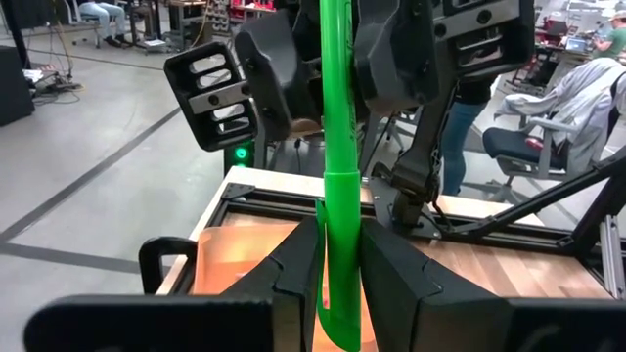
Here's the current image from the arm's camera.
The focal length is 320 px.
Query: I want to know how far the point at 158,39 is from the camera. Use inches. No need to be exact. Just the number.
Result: 207
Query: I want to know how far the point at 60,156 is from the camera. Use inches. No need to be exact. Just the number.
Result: 89
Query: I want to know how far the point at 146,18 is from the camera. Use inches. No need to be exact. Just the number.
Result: 203
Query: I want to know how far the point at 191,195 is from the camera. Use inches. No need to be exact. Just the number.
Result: 82
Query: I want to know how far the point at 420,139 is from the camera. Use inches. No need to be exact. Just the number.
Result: 23
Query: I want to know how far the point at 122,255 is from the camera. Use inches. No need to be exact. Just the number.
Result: 61
